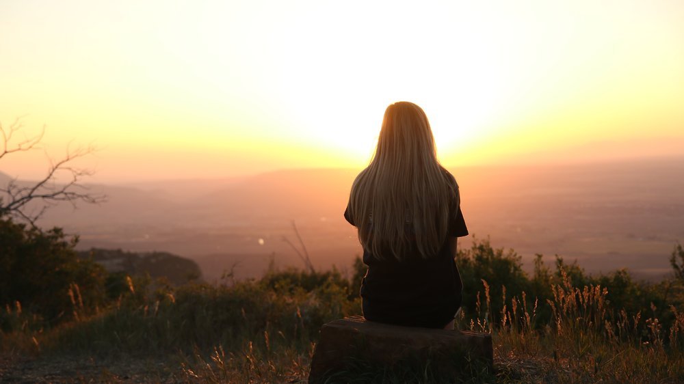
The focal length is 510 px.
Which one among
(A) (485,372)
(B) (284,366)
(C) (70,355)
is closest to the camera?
(A) (485,372)

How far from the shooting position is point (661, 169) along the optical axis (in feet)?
223

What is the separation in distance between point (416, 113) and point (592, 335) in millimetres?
2461

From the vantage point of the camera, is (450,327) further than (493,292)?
No

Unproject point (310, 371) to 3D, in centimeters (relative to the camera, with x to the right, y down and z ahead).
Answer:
(-23, 133, 380)

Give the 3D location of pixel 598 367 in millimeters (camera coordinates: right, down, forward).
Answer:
(1752, 1204, 3506)

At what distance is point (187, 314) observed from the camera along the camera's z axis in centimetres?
741

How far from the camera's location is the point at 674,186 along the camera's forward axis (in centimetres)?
4994

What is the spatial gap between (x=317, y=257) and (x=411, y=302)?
1166 inches

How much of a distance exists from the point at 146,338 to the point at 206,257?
36.1 meters

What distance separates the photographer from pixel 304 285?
1079 centimetres

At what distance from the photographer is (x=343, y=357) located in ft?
12.1

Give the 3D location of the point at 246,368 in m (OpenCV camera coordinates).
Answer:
(-0.88, 1.63, 4.73)

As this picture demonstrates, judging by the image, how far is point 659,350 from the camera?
407 centimetres

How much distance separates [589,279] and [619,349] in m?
3.01

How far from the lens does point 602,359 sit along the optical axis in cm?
378

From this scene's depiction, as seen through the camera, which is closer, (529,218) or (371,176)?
(371,176)

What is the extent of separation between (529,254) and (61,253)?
25.4m

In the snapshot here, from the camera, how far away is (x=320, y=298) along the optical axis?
8.07 metres

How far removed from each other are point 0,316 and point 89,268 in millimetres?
2257

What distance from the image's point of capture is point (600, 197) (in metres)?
58.2

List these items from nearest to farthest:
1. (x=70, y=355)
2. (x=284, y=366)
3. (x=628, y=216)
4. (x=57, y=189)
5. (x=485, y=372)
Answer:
(x=485, y=372) < (x=284, y=366) < (x=70, y=355) < (x=57, y=189) < (x=628, y=216)

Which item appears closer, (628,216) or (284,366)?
(284,366)
